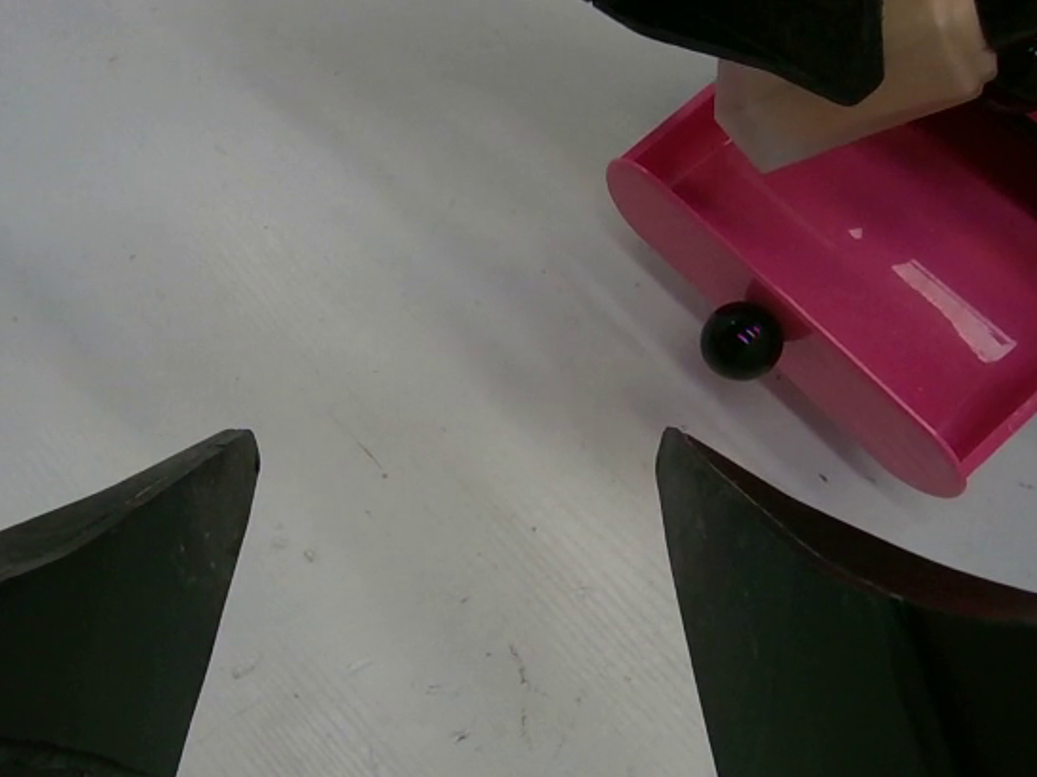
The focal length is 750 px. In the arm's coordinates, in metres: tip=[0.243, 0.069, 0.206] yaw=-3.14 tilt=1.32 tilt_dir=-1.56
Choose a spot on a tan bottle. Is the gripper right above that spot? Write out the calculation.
Tan bottle: at (939, 63)
Spot straight below the gripper: (474, 591)
Gap right in the picture ≈ 0.123 m
Gap up in the picture ≈ 0.106 m
Picture right, in the arm's axes = (cos(yaw), sin(yaw)) = (cos(-3.14), sin(-3.14)) = (-1.000, -0.002)
Picture up, in the arm's axes = (-sin(yaw), cos(yaw)) = (0.002, -1.000)
Move = gap right * picture right + gap up * picture up = 0.123 * (-1.000, -0.002) + 0.106 * (0.002, -1.000) = (-0.123, -0.106) m
New position = tip + move = (0.243, 0.069) + (-0.123, -0.106) = (0.120, -0.037) m
Distance to move = sqrt((-0.123)^2 + (-0.106)^2) = 0.162 m
Lined up (within 0.02 m)? 0.162 >= 0.02, so no
